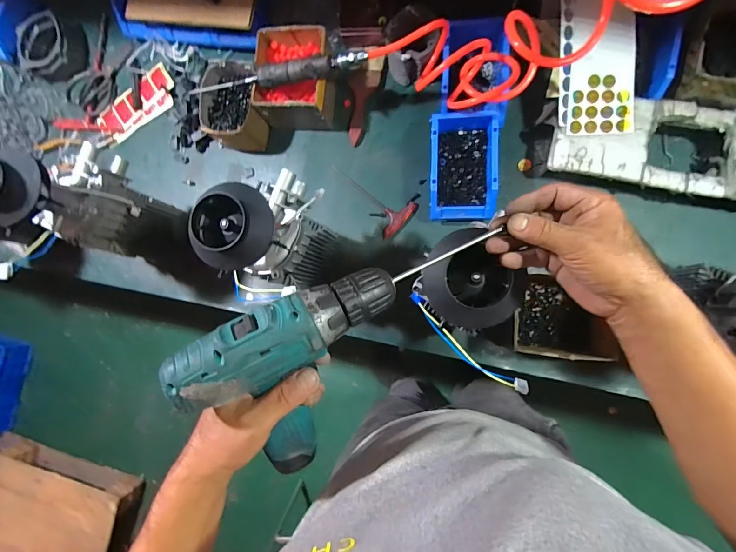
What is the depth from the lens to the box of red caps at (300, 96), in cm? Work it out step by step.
Edge pixels: (295, 25), (295, 130)
True size across the line of sight ≈ 20.8 cm
Apparent size = 130 - 25 = 105 px
Focal length ≈ 370 px
Distance from the camera = focal length · true size / apparent size = 370 · 20.8 / 105 = 73.3 cm
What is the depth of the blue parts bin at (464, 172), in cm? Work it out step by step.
Edge pixels: (464, 112), (463, 221)
True size across the line of sight ≈ 20.2 cm
Apparent size = √((464 - 463)² + (221 - 112)²) = 109 px
Distance from the camera = focal length · true size / apparent size = 370 · 20.2 / 109 = 68.6 cm
